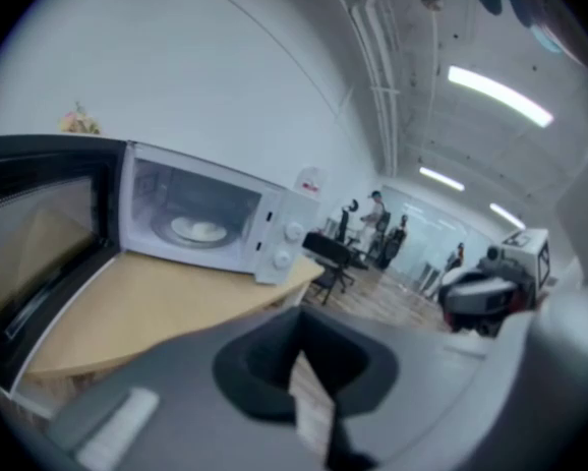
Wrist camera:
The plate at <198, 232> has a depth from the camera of 14.5 inches.
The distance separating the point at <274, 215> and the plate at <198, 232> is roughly 8.3 inches.
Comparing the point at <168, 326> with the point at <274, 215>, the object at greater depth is the point at <274, 215>.
